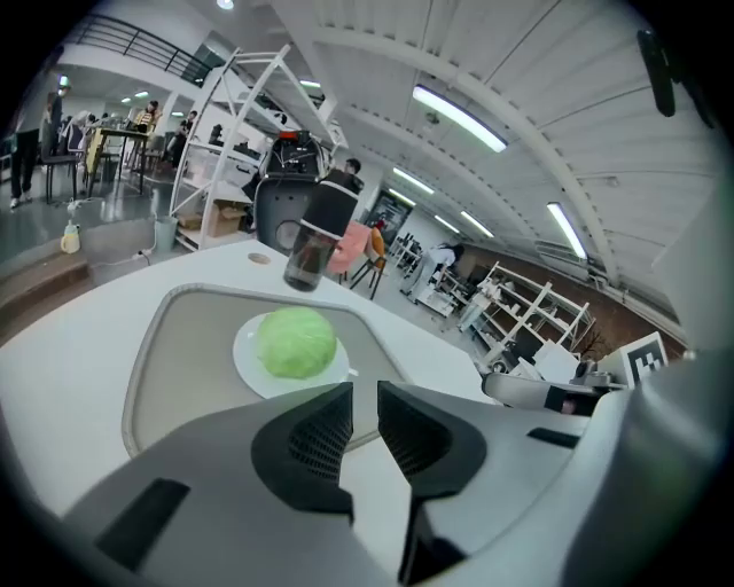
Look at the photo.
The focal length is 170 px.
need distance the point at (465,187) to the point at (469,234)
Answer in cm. approx. 187.6 cm
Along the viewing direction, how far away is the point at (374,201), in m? approx. 5.194 m
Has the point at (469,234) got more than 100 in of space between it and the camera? yes
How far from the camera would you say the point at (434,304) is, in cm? approx. 364.8 cm
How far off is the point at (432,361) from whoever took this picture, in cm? approx. 40.2 cm
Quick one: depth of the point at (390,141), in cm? approx. 333.5 cm
